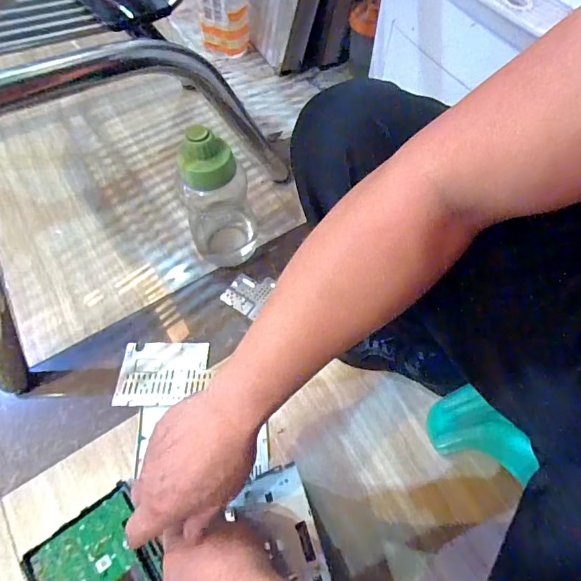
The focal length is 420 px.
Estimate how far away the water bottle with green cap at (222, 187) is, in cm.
65.9
